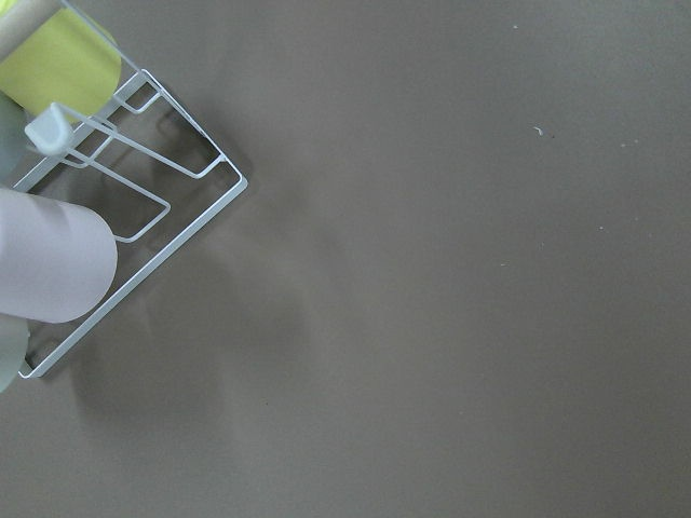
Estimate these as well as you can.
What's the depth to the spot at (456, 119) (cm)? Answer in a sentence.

Relative to the camera, the spot at (456, 119) sits at a depth of 38.6 cm.

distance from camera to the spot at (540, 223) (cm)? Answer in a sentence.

The distance from the camera to the spot at (540, 223) is 36.7 cm.

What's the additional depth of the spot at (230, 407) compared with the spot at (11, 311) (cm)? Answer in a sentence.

Behind the spot at (11, 311), at a greater camera distance, sits the spot at (230, 407), by 9.8 cm.

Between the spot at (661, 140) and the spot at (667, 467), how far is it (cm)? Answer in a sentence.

The straight-line distance between the spot at (667, 467) and the spot at (661, 140) is 23.0 cm.

